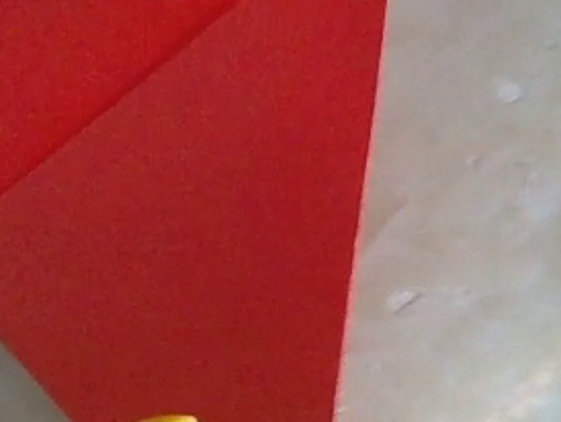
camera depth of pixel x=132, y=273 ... 0.145 meters.
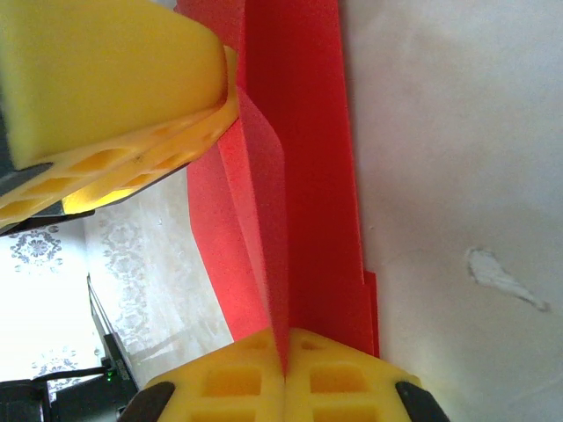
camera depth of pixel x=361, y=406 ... 0.058 meters.
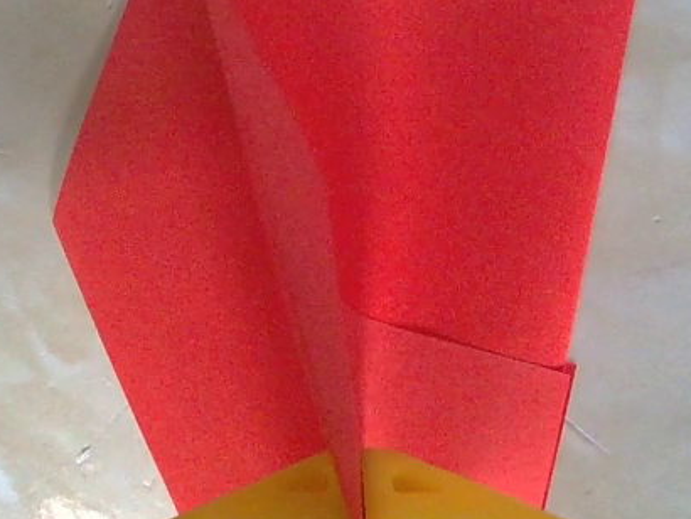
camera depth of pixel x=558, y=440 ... 0.107 meters.
